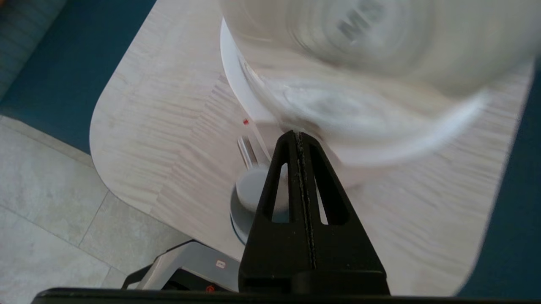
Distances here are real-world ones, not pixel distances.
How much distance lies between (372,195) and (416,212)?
0.07m

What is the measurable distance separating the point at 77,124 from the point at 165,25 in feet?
1.69

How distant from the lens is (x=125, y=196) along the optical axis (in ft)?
1.45

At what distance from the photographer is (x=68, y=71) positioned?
859mm

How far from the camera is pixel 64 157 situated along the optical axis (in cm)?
132.6

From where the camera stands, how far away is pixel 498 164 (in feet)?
1.32

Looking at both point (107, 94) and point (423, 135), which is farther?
point (107, 94)

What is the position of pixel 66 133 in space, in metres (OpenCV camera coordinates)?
(-0.615, -0.060, 0.810)

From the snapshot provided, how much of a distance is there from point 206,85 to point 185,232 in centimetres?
24.8

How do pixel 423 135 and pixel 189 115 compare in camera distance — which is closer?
pixel 423 135

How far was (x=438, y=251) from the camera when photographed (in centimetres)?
38.6

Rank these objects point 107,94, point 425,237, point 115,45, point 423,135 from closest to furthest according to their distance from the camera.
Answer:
point 423,135, point 425,237, point 107,94, point 115,45

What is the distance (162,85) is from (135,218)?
3.090 feet

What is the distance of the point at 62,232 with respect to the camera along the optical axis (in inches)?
49.11

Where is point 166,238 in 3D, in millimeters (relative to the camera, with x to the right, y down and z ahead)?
(-457, 372, 1184)

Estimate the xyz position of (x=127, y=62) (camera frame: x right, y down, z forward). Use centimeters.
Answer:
(-26.5, -16.7, 49.6)

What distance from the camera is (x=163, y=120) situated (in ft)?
1.53

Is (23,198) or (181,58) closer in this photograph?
(181,58)

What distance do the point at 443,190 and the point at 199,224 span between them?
1.225 ft

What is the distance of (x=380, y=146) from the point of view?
0.17 m

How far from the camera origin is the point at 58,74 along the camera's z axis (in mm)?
862

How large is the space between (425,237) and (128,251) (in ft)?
3.97

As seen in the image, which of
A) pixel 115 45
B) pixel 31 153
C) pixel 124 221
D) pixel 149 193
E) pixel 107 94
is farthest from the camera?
pixel 31 153
